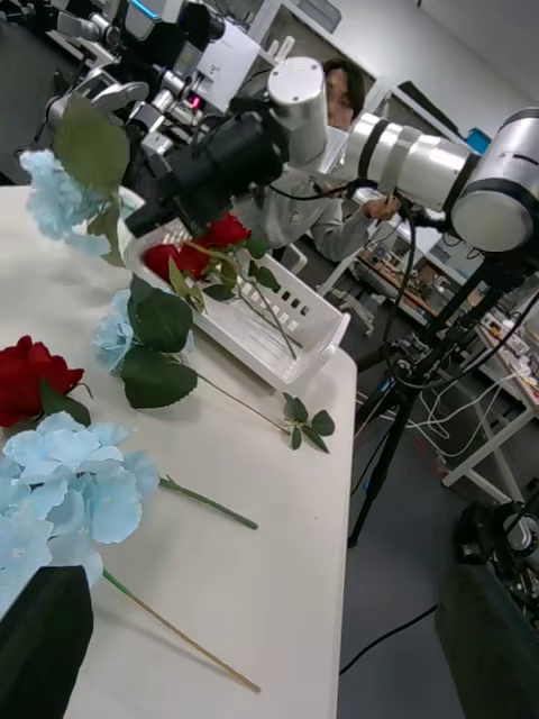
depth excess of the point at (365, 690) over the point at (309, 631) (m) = 1.0
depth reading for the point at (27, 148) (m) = 2.8
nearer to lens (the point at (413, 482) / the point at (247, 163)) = point at (247, 163)
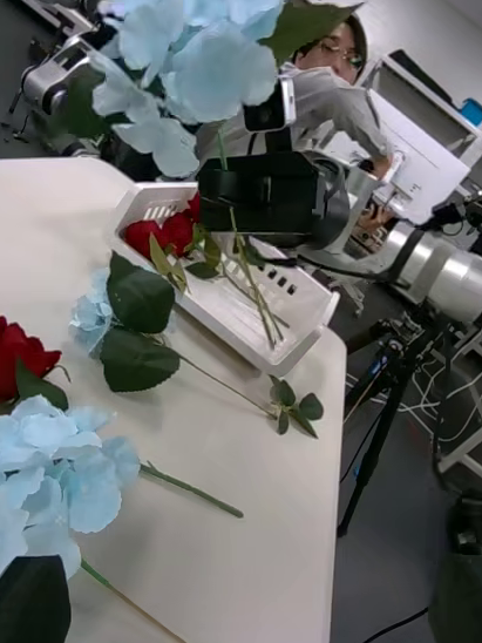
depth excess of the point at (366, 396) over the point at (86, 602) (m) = 0.9
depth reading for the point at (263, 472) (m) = 0.6
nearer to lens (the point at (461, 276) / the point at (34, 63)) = point at (461, 276)
